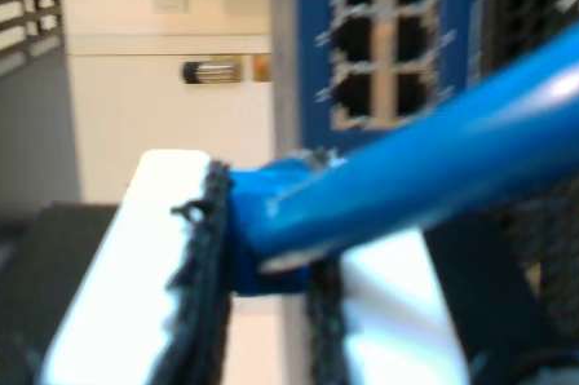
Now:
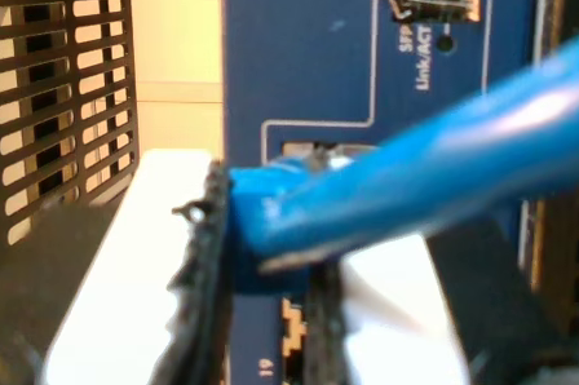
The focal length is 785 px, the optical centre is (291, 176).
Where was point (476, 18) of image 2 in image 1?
out of view
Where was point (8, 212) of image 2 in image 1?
out of view
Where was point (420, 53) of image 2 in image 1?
out of view
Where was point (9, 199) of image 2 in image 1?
out of view
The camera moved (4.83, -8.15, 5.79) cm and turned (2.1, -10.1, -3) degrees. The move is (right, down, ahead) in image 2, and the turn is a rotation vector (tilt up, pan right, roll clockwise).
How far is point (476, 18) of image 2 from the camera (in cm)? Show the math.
Same point in image 1: out of view, so can't triangulate
Depth by eye ~ 10.7 cm
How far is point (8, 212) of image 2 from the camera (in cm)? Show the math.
Same point in image 1: out of view, so can't triangulate
Depth by eye ~ 35.9 cm
